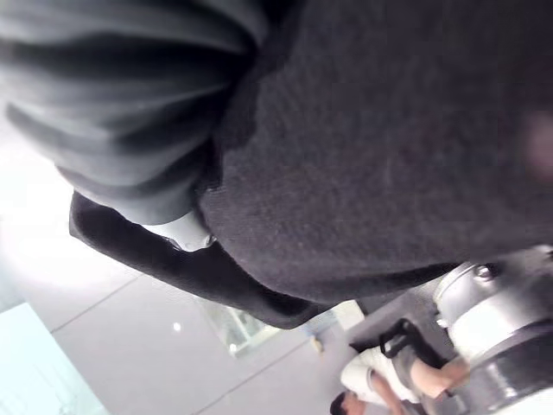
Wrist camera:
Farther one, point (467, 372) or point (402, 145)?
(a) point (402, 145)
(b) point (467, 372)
b
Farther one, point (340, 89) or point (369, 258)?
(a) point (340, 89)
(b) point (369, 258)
b
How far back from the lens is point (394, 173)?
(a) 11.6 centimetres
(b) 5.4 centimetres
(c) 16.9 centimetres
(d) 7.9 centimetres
d
